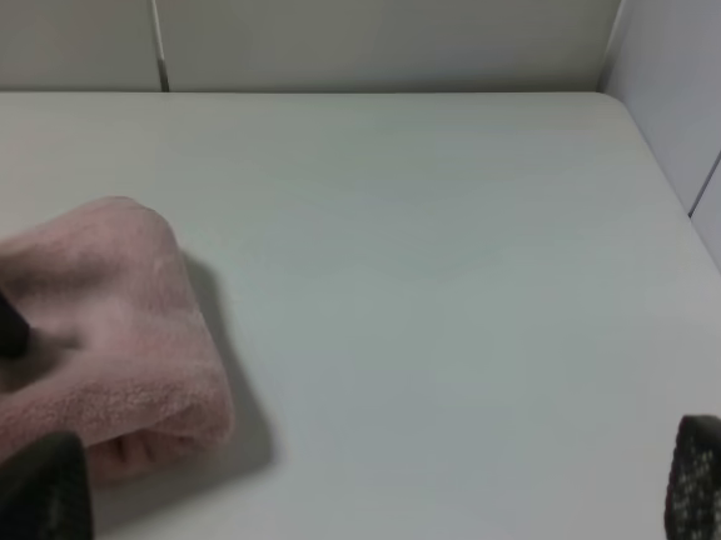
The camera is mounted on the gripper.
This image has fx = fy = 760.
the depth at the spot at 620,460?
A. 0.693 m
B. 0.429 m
B
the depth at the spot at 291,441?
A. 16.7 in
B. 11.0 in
A
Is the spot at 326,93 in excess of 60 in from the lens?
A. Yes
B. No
B
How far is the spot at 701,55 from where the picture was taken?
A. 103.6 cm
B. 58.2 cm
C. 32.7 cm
B
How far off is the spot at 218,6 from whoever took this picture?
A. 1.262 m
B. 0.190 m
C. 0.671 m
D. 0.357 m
C
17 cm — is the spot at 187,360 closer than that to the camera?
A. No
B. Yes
A
